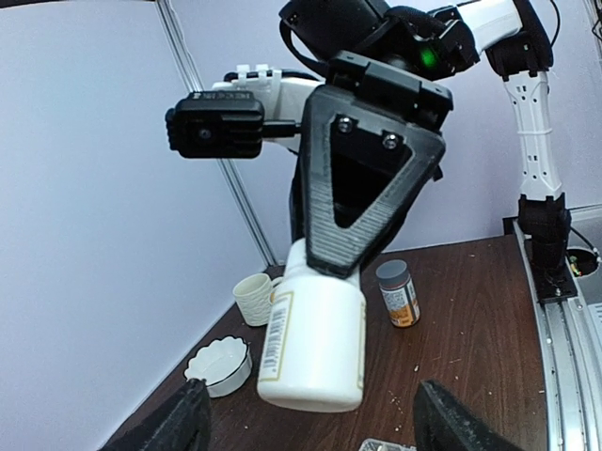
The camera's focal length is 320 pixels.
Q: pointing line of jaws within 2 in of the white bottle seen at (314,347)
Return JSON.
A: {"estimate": true}
